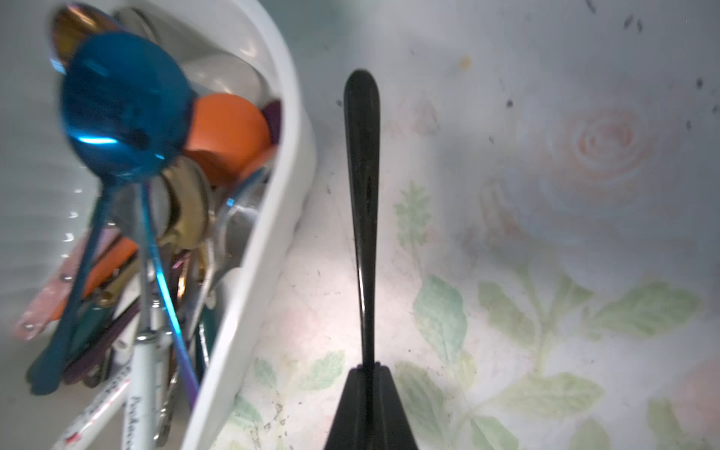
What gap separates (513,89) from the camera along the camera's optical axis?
14.0cm

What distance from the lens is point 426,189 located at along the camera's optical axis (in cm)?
14.8

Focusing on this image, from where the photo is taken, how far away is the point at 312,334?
0.527 ft

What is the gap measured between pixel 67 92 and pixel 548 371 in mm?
261

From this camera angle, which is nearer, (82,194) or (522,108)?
(522,108)

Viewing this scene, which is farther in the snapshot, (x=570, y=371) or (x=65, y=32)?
(x=570, y=371)

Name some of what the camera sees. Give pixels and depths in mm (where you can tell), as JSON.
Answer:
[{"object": "black spoon", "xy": [362, 155]}, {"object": "box", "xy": [288, 155], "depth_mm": 86}, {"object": "table", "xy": [545, 350], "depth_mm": 151}]

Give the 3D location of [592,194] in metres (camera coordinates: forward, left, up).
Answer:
(0.141, -0.129, 0.019)

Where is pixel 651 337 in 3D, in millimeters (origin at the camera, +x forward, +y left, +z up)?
(145, -167, -57)

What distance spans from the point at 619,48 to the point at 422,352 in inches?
7.51

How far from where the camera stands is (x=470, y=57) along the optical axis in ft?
0.46

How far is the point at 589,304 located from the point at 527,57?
13.5 centimetres

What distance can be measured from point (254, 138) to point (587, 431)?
0.813ft

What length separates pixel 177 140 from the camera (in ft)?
0.36

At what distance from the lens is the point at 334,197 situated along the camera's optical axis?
0.15 m

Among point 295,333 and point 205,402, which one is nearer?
point 205,402

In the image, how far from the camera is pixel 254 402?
16.8 centimetres

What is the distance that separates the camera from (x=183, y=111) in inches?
4.33
